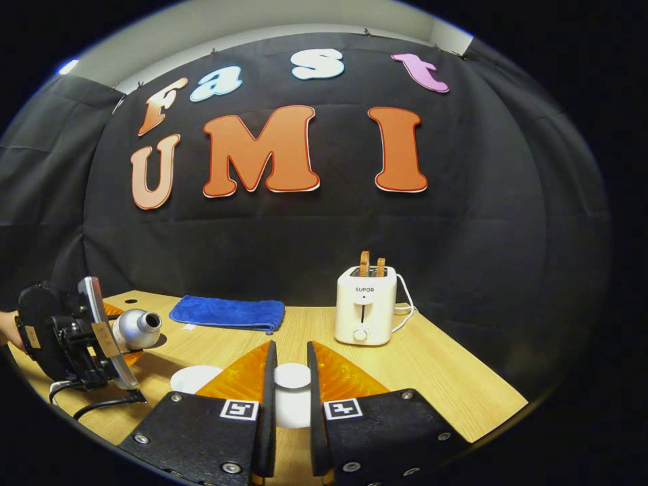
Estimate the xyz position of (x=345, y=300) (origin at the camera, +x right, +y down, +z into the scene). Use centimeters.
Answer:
(4.5, 12.3, 40.0)

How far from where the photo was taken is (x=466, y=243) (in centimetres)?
53.8

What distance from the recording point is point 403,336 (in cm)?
41.6

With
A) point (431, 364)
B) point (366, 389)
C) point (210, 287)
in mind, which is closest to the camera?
point (366, 389)

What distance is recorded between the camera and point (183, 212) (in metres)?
0.584

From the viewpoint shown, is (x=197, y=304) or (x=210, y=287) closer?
(x=197, y=304)

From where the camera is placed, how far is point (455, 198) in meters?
0.521

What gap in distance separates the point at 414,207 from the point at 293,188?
1.099 feet

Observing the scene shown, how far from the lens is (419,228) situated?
1.824ft

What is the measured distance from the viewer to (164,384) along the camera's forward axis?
7.68 inches

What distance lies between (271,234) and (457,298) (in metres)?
0.620

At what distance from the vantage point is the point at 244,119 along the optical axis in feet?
1.754

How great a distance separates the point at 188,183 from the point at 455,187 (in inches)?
32.07

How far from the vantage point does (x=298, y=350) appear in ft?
1.263

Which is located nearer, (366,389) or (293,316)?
(366,389)

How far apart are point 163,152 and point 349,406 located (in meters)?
0.891

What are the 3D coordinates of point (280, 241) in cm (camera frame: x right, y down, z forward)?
(-12.1, -0.6, 59.3)

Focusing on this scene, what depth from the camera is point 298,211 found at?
57.6 cm

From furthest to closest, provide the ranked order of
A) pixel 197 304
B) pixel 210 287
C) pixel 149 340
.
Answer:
pixel 210 287 > pixel 197 304 > pixel 149 340

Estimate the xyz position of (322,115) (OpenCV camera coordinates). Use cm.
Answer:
(1.5, -41.7, 51.8)

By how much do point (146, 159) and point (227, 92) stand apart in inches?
16.78

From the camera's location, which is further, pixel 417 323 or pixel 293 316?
pixel 293 316

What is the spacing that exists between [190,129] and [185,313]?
69.3 cm
